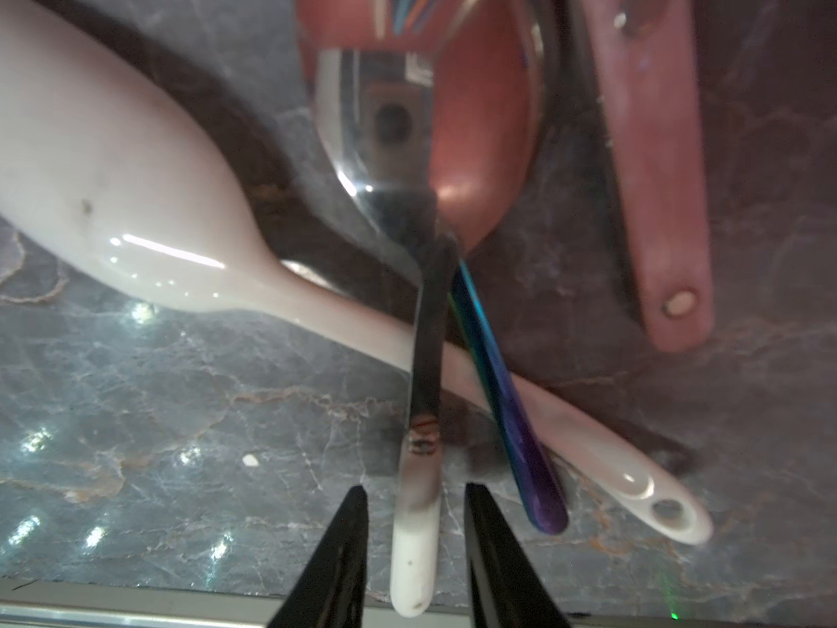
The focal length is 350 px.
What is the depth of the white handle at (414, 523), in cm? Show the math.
Physical span ≈ 1.3 cm
Endpoints: (393, 522), (439, 525)
Span in pixels = √((439 − 393)² + (525 − 522)²) = 46 px
Depth = focal length × physical span ÷ span in pixels = 350 × 1.3 ÷ 46 = 9.9 cm
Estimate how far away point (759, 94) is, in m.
0.06
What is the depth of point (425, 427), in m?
0.08
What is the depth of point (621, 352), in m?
0.08
